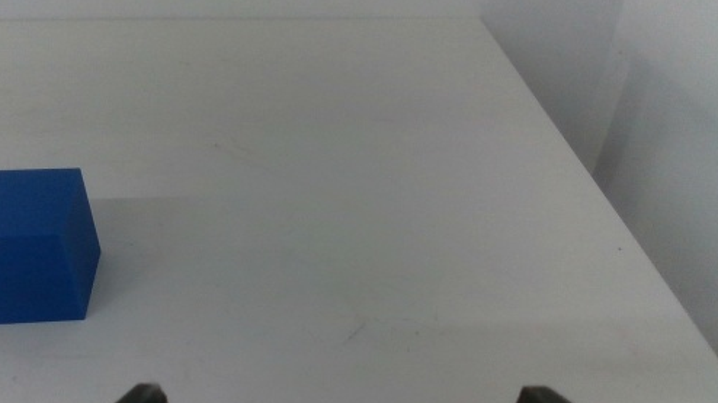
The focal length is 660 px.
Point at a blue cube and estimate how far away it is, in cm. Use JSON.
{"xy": [16, 245], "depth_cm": 27.4}
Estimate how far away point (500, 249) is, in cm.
35.1
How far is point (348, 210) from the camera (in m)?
0.377
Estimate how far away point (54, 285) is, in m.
0.291
